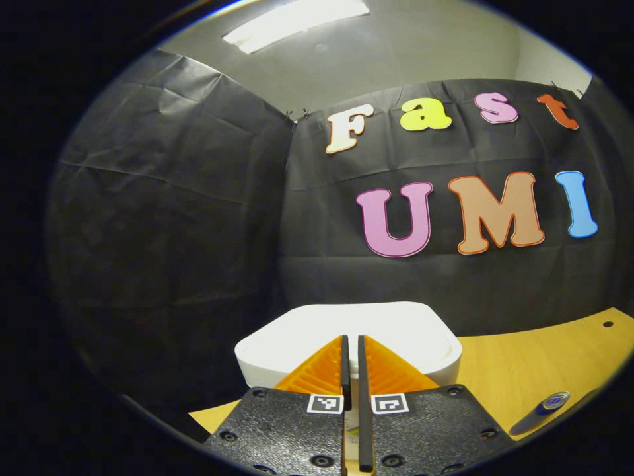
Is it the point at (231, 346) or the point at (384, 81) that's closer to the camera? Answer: The point at (231, 346)
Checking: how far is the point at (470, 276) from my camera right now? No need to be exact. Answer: About 59 cm
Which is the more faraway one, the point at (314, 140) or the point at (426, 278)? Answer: The point at (314, 140)
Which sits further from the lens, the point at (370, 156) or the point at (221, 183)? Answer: The point at (370, 156)
